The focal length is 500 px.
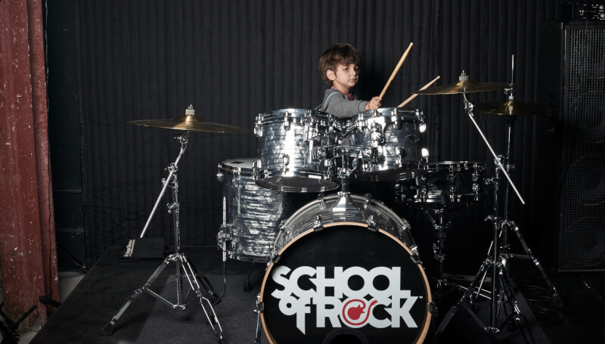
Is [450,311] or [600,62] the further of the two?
[600,62]

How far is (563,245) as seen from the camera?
3430 millimetres

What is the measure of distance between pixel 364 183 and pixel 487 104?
0.88 m

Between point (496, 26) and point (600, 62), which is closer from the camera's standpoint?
point (600, 62)

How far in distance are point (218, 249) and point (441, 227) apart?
1.87 m

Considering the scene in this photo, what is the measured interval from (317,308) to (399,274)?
404 millimetres

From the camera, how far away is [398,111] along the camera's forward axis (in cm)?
236

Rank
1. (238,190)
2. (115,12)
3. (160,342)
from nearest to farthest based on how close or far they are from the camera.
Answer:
(160,342) < (238,190) < (115,12)

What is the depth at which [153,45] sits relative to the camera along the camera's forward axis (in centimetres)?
394

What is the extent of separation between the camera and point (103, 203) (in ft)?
13.3

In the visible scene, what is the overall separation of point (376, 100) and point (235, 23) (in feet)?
5.67

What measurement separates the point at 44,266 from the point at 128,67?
1666 millimetres

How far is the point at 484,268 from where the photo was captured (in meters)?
2.70

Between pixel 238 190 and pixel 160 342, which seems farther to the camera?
pixel 238 190

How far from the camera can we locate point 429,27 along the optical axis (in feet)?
12.9

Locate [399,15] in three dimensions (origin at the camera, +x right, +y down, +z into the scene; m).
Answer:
(0.76, -1.23, 3.92)

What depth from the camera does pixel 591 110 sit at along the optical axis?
3.33m

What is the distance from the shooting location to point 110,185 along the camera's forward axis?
4.06 m

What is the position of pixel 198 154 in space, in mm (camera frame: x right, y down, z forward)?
(-844, -141, 4055)

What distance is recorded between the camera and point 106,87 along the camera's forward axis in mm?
3967

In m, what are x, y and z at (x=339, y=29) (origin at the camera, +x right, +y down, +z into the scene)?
(0.29, -1.12, 3.93)

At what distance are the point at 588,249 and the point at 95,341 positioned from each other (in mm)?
3191

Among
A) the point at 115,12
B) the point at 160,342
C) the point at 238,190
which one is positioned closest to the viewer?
the point at 160,342
